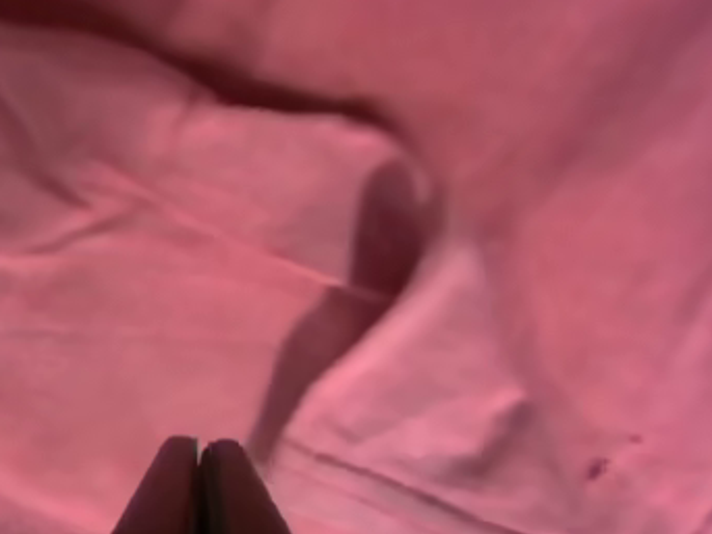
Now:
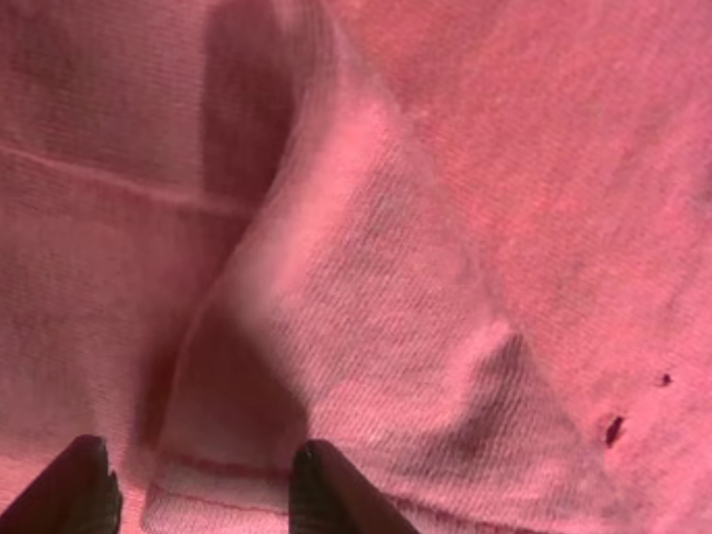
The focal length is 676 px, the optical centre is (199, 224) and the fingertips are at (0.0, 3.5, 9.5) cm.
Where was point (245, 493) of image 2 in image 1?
[332, 476]
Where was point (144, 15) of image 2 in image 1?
[328, 174]
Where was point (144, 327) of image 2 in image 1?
[297, 360]
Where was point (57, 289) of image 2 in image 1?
[243, 329]
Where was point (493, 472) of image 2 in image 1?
[494, 489]
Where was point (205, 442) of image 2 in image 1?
[312, 439]
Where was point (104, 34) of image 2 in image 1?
[301, 182]
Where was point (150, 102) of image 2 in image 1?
[324, 224]
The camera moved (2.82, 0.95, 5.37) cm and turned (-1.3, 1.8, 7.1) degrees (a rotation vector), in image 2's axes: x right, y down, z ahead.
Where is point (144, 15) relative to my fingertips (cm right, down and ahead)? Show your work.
Match in image 1: (328, 174)
Lens distortion: small
Without the rotation = (328, 174) rotated by (1.3, -1.8, -7.1) degrees = (298, 145)
Parallax in x = 298 - 144 = 154 px
Pixels from centre = 298 - 199 = 99 px
Depth = (focal length * move right - pixels from centre * move ahead) / parallax = (676 * 2.82 - 99 * 5.37) / 154 = (1906.32 - 531.63) / 154 = 1374.69 / 154 = 8.9 cm
Right of the camera = (x - centre x) * depth / focal length = (144 - 199) * 8.9 / 676 = -0.7 cm
Down from the camera = (y - centre y) * depth / focal length = (15 - 224) * 8.9 / 676 = -2.8 cm
From the fingertips = (right, down, depth) - fingertips = (-0.7, -2.8, 8.9) - (0.0, 3.5, 9.5) = (-0.7, -6.3, -0.6) cm
Between the fingers? no
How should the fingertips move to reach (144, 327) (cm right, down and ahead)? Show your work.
Match in image 1: (297, 360)
Lens distortion: small
Without the rotation = (297, 360) rotated by (1.3, -1.8, -7.1) degrees = (290, 332)
Parallax in x = 290 - 144 = 146 px
Pixels from centre = 290 - 199 = 91 px
Depth = (focal length * move right - pixels from centre * move ahead) / parallax = (676 * 2.82 - 91 * 5.37) / 146 = (1906.32 - 488.67) / 146 = 1417.65 / 146 = 9.7 cm
Right of the camera = (x - centre x) * depth / focal length = (144 - 199) * 9.7 / 676 = -0.8 cm
Down from the camera = (y - centre y) * depth / focal length = (327 - 224) * 9.7 / 676 = 1.5 cm
From the fingertips = (right, down, depth) - fingertips = (-0.8, 1.5, 9.7) - (0.0, 3.5, 9.5) = (-0.8, -2.0, 0.2) cm
Between the fingers? maybe
